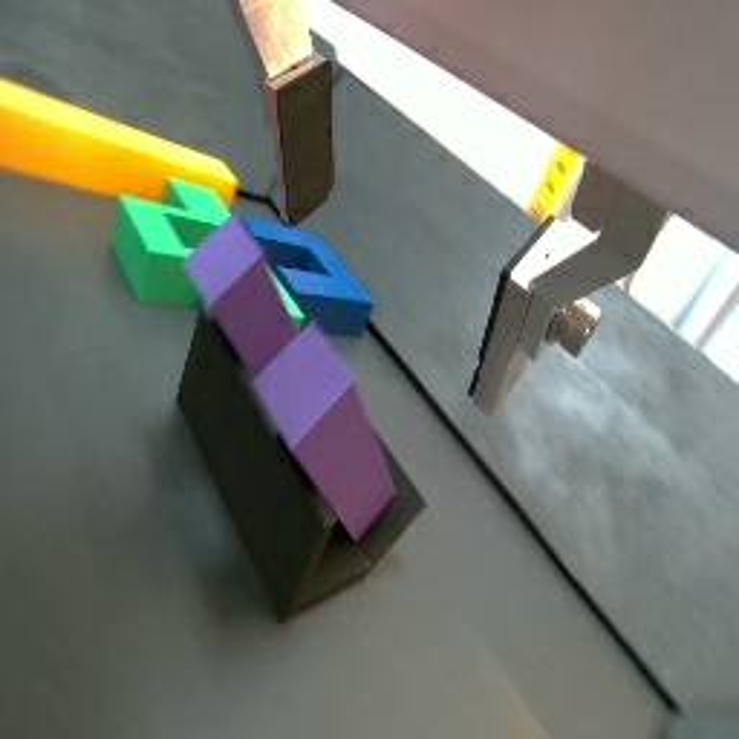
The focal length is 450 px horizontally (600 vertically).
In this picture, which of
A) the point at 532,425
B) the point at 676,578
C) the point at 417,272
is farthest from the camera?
the point at 417,272

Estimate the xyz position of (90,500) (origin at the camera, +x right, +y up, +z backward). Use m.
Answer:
(-0.117, -0.042, -0.194)

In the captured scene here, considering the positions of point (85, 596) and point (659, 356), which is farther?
point (659, 356)

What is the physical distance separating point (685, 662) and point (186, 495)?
1.101ft

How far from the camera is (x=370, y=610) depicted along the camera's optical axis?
23.1 centimetres

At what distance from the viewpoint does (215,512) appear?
0.223m

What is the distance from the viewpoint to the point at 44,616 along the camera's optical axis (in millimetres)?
157

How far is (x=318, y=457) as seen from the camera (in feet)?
0.582

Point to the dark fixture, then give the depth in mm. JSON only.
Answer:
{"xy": [267, 489], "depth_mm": 206}

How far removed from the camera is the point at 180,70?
48.5 centimetres

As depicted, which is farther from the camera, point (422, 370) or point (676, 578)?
point (422, 370)

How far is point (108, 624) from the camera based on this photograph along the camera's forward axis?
0.543ft

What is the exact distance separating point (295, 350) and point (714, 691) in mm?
330

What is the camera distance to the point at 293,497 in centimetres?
19.4

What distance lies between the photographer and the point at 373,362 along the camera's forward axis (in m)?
0.426

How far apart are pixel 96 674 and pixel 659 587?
35.6 centimetres

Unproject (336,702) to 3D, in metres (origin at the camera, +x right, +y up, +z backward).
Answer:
(-0.010, -0.104, -0.189)

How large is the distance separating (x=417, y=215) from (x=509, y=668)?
1.223ft
